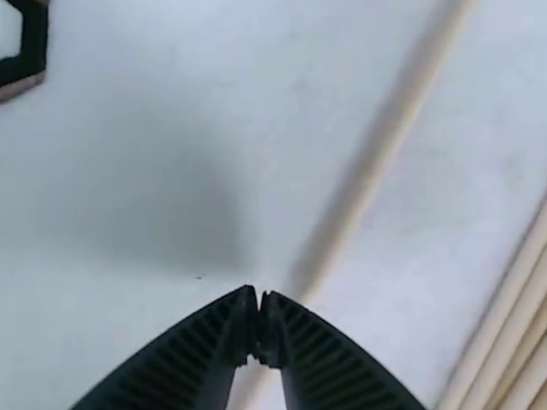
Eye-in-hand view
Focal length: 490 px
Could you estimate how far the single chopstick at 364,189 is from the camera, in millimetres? Depth: 141 millimetres.
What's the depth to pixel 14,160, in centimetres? Roughly 12.4 centimetres from the viewpoint.
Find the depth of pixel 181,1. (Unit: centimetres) It's roughly 12.4 centimetres from the lens.
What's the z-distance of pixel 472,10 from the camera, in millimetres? I'd estimate 137 millimetres.
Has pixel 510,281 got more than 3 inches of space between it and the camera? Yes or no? Yes.
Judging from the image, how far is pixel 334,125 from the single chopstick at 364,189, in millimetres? Best guess: 21 millimetres.
